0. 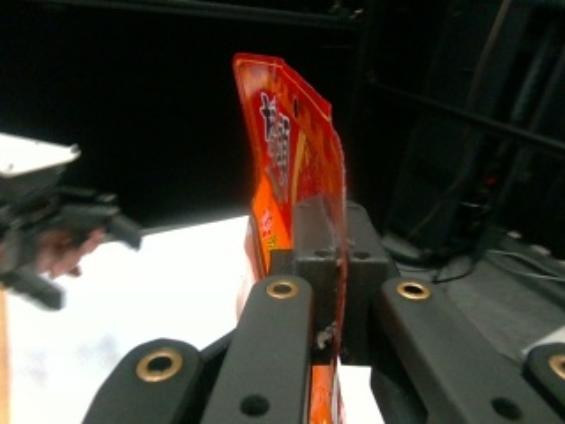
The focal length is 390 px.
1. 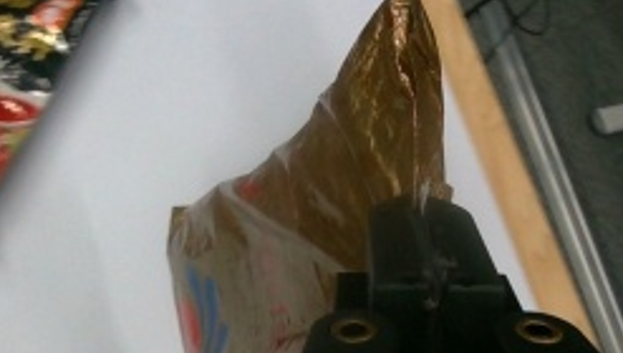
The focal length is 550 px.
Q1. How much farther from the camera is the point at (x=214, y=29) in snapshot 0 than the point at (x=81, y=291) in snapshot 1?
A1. 0.92m.

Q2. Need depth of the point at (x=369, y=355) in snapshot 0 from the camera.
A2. 0.08m.

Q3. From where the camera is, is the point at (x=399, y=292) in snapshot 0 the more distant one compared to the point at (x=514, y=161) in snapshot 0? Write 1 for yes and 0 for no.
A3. 0

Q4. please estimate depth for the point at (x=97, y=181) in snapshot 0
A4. 1.28m.

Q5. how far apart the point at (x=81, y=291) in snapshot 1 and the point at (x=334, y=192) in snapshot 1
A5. 0.25m.

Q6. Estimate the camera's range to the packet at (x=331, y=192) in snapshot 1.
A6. 0.13m.

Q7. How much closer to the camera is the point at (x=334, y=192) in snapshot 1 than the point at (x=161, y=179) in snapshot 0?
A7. 1.27m.

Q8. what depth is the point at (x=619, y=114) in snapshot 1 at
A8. 1.40m.

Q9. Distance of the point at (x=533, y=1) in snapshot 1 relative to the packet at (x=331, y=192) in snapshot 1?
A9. 1.54m.

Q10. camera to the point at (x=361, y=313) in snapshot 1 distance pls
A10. 0.08m.

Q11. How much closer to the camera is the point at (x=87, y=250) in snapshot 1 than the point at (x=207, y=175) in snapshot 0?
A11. 1.15m.

